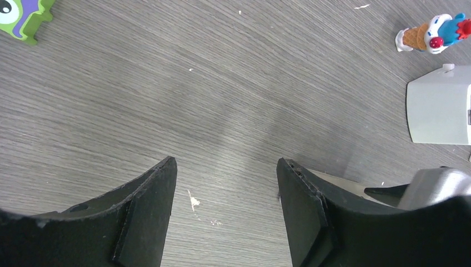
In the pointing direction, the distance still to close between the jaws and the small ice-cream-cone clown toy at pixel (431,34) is 17.2 centimeters.
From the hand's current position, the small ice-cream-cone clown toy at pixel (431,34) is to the right.
